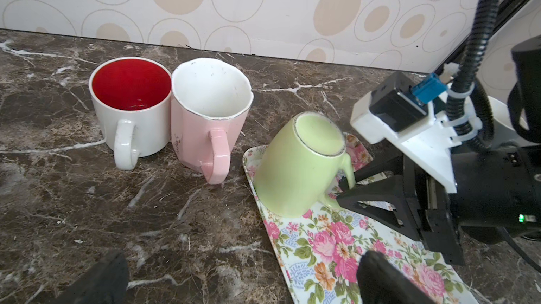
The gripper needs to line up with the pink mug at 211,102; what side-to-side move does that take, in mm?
left: 38 millimetres
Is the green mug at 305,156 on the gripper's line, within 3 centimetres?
nope
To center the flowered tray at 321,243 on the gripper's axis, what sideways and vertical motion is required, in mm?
right: 93 millimetres, then down: 148 millimetres
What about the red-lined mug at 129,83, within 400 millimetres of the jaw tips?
yep
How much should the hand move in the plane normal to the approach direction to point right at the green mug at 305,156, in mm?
right: 61 millimetres, then down: 38 millimetres
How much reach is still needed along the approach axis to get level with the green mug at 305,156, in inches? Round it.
5 inches
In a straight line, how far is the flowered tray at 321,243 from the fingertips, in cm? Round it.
22 centimetres
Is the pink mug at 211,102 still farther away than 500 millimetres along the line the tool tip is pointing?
nope
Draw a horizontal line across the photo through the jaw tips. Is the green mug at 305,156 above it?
yep
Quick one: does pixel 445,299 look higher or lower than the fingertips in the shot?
lower
